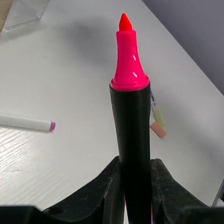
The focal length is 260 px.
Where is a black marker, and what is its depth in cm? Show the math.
Location: (132, 136)
Opposite edges: (115, 124), (149, 121)
Size in the image = √((149 − 115)² + (124 − 121)²) = 34 px
True size ≈ 1.4 cm
Distance from the camera = focal length × true size ÷ size in the image = 260 × 1.4 ÷ 34 = 10.7 cm
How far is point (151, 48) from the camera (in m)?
0.604
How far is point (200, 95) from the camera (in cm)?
63.6
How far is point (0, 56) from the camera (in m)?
0.334
